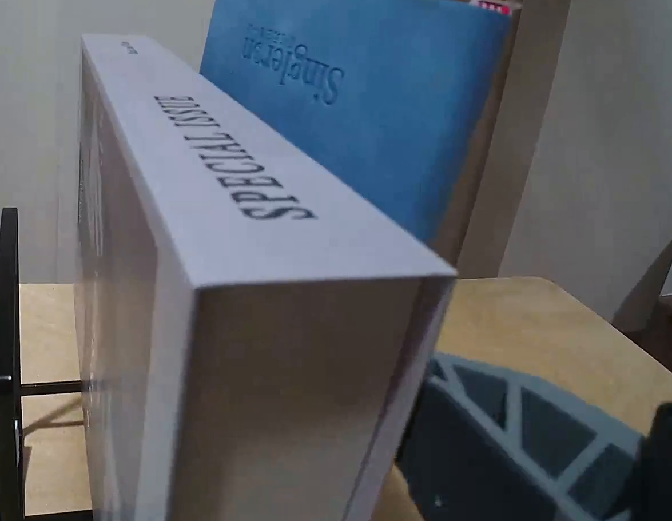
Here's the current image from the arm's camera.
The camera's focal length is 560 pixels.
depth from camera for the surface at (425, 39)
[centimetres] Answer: 13.4 centimetres.
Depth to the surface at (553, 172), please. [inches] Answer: 68.3 inches.
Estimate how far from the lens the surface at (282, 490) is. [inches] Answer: 4.0 inches.
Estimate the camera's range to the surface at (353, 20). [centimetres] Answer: 15.4 centimetres.
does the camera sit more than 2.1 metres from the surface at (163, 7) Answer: Nope.
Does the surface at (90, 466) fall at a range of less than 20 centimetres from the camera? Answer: Nope.
